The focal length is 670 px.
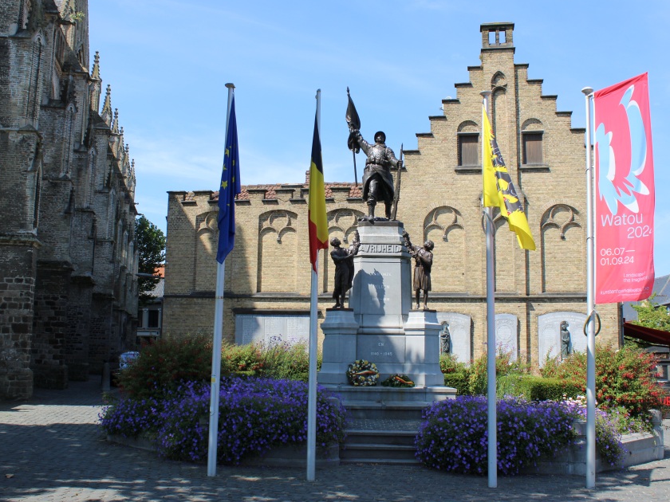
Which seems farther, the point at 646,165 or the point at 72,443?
the point at 72,443

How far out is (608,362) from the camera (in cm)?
1306

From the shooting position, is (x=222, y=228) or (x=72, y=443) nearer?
(x=222, y=228)

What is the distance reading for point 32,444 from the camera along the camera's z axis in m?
11.6

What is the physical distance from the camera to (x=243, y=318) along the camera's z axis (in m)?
31.0

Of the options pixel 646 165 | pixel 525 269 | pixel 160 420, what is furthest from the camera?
pixel 525 269

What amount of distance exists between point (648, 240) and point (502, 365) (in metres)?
9.09

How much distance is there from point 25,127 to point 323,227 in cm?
1597

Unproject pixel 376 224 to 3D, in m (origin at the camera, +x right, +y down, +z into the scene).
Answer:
(0.88, -0.56, 14.03)

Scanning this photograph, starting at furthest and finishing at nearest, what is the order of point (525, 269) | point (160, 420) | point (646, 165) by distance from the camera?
point (525, 269), point (160, 420), point (646, 165)

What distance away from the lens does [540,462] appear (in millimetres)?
9927

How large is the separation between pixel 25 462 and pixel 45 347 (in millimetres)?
17723

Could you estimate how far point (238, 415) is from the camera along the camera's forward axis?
995cm

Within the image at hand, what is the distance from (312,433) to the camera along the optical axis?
29.4 ft

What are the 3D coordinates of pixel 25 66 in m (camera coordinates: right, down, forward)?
(-10.25, -6.11, 22.05)

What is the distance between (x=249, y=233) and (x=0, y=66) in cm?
1305

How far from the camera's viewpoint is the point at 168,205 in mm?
32218

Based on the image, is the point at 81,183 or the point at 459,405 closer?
the point at 459,405

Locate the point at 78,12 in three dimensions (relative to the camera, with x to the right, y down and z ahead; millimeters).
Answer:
(-16223, -15112, 42209)

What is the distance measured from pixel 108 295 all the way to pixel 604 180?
32.3m

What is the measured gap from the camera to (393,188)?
14466mm

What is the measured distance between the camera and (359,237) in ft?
46.3

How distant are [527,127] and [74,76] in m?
22.7
